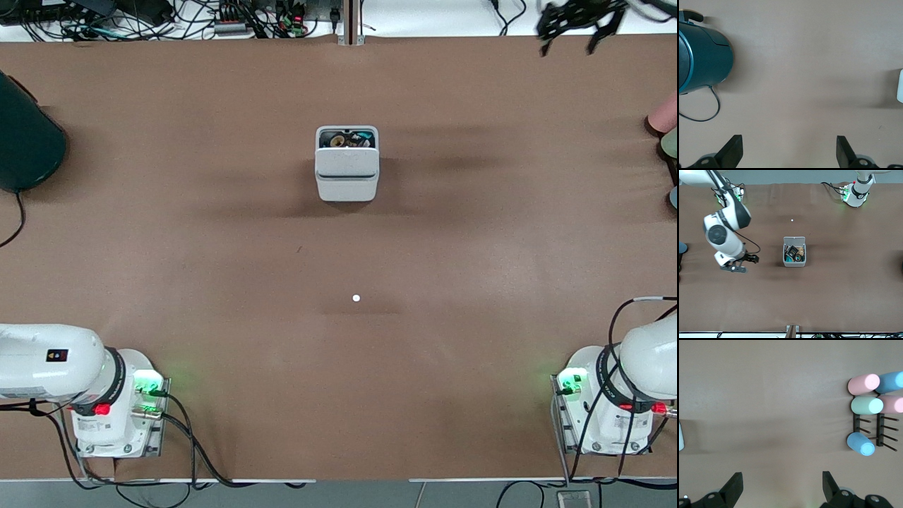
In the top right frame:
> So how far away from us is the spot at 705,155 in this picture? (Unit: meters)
The distance from the camera to the spot at 705,155 is 0.755 meters.
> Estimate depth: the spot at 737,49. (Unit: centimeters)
Looking through the camera, the spot at 737,49 is about 66.8 centimeters away.
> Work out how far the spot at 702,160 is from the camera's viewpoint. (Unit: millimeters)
From the lens, the spot at 702,160 is about 107 millimeters away.
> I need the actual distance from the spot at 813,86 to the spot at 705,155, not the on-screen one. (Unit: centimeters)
The 3D distance between the spot at 813,86 and the spot at 705,155 comes to 59.0 centimeters.
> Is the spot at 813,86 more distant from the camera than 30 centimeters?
Yes.
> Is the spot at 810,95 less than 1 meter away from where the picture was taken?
Yes.
